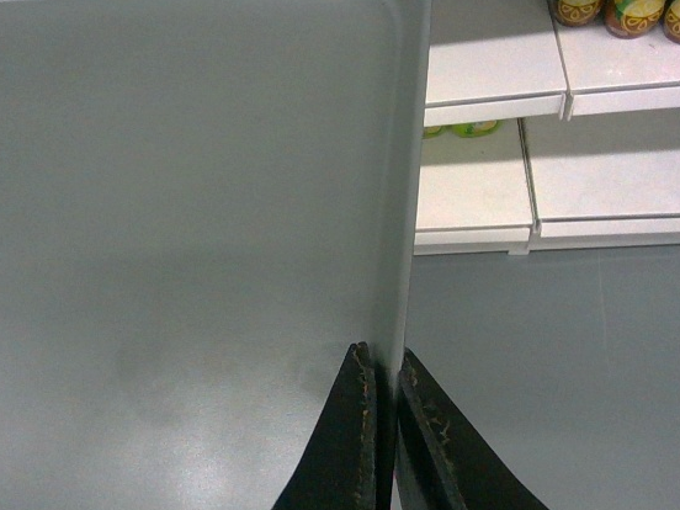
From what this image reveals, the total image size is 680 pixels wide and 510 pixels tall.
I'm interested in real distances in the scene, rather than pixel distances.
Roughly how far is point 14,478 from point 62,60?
125 millimetres

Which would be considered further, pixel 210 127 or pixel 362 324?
pixel 210 127

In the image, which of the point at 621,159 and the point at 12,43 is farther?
the point at 621,159

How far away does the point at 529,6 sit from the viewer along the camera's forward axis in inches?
29.75

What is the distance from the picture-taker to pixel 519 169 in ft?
3.006

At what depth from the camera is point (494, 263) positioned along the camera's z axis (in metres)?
0.989

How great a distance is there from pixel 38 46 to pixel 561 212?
0.853 meters

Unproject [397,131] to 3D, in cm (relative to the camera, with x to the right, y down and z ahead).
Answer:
(1.4, -3.1, 12.3)

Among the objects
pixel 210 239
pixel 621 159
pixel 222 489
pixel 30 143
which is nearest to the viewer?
pixel 222 489

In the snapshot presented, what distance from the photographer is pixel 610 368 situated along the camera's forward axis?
864 millimetres

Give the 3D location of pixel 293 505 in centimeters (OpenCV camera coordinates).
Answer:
(-0.6, 3.1, 6.2)

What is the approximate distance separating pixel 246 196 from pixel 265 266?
0.021m

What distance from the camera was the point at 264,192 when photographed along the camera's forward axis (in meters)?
0.127

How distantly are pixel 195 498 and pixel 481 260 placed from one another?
0.949 meters

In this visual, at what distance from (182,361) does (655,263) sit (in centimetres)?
103.6

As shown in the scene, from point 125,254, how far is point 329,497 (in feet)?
0.286

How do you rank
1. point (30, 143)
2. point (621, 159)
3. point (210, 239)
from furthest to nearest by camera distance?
point (621, 159) > point (30, 143) > point (210, 239)

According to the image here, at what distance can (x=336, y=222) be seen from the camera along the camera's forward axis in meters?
0.120

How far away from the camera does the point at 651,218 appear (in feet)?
2.766

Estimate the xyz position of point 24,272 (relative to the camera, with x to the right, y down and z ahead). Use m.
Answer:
(-0.081, 0.005, 0.125)

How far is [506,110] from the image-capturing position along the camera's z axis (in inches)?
27.59

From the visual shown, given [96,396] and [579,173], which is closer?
[96,396]

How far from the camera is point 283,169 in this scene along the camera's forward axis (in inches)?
5.11
